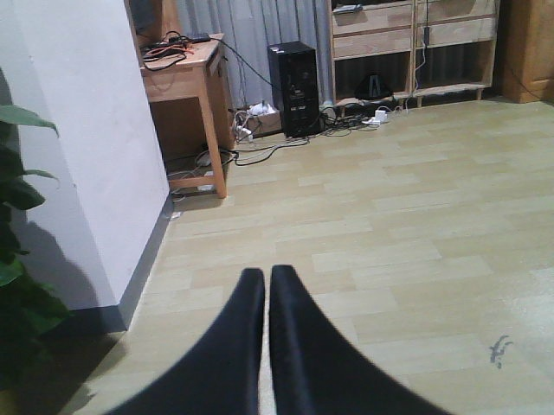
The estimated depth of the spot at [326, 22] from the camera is 3.18 m.
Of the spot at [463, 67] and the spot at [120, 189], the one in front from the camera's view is the spot at [120, 189].
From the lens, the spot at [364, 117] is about 3.21 m away.
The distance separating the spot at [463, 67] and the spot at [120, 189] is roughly 3.06 m.
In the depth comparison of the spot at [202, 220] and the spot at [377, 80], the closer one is the spot at [202, 220].
